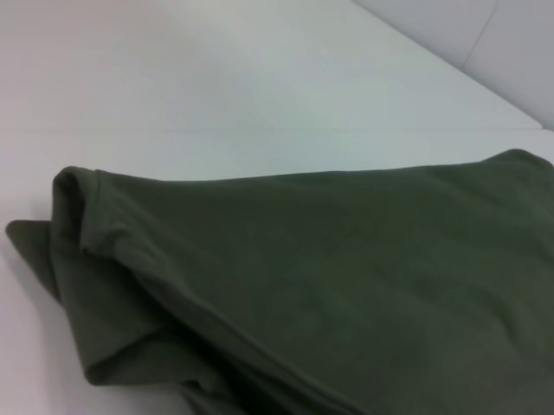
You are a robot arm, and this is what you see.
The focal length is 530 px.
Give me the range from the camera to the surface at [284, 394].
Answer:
Looks like 249 millimeters.
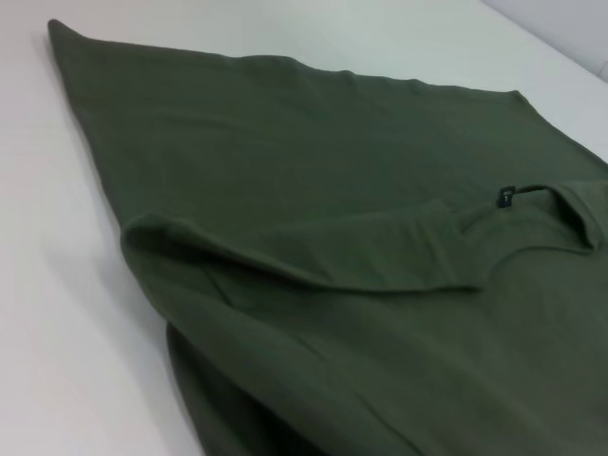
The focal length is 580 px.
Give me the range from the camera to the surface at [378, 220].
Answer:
Looks like 361 millimeters.
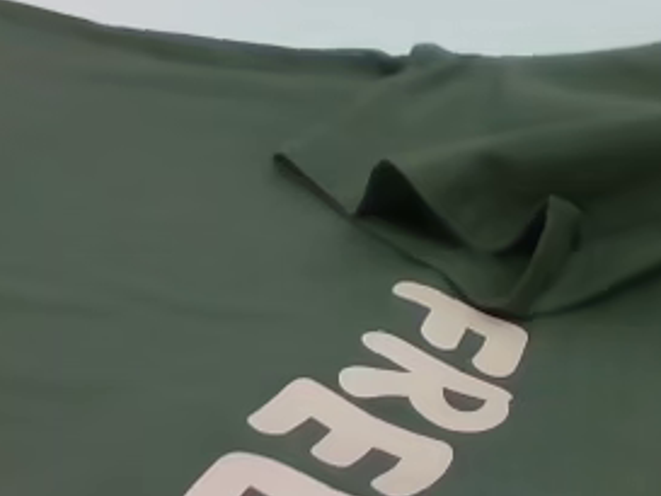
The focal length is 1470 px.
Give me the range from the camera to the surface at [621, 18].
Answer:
Looks like 816 millimeters.
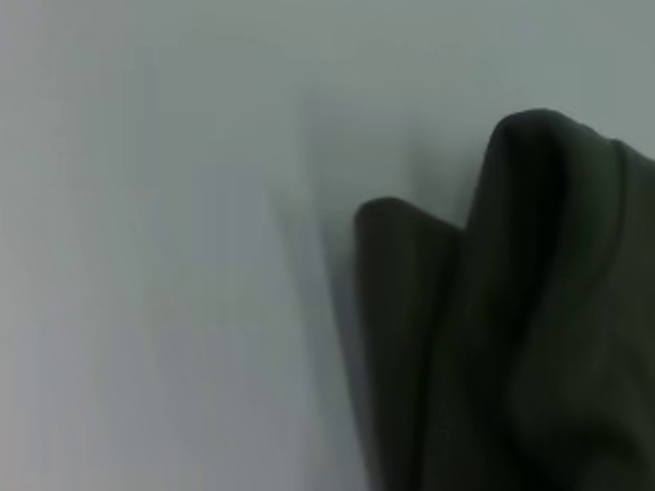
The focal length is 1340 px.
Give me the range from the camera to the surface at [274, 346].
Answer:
Looks like 240 millimeters.
